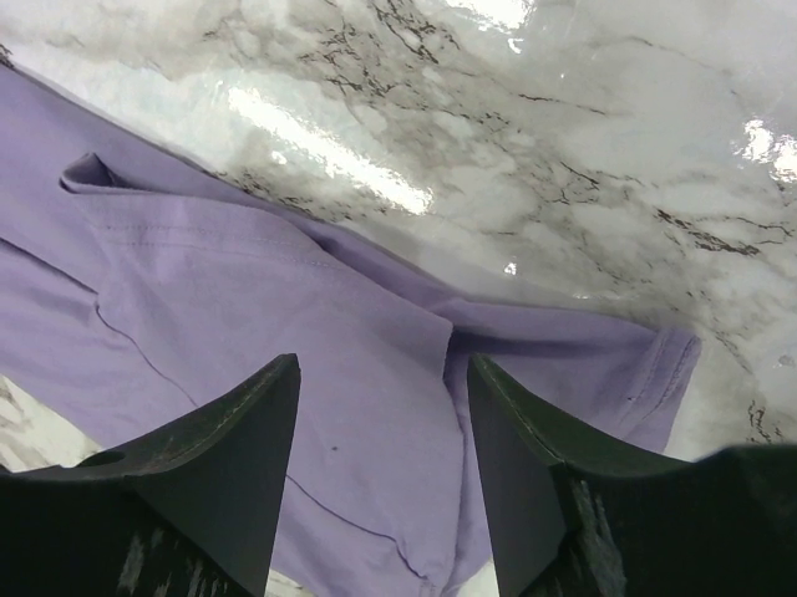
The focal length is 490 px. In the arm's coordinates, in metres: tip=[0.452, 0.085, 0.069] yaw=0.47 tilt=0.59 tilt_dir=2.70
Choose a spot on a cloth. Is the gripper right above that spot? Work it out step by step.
Cloth: at (153, 282)
Going straight down, the gripper lands at: (415, 325)
Error right in the image ≈ -0.117 m
Error up in the image ≈ 0.001 m
Image right, in the arm's axes = (cos(yaw), sin(yaw)) = (cos(0.47), sin(0.47)) = (0.892, 0.453)
Image up, in the arm's axes = (-sin(yaw), cos(yaw)) = (-0.453, 0.892)
Move = error right · image right + error up · image up = -0.117 · (0.892, 0.453) + 0.001 · (-0.453, 0.892) = (-0.105, -0.052) m
Goal = tip + move = (0.452, 0.085) + (-0.105, -0.052) = (0.347, 0.033) m
Distance to move = √((-0.105)² + (-0.052)²) = 0.117 m
Lined up (within 0.02 m)? 0.117 ≥ 0.02, so no
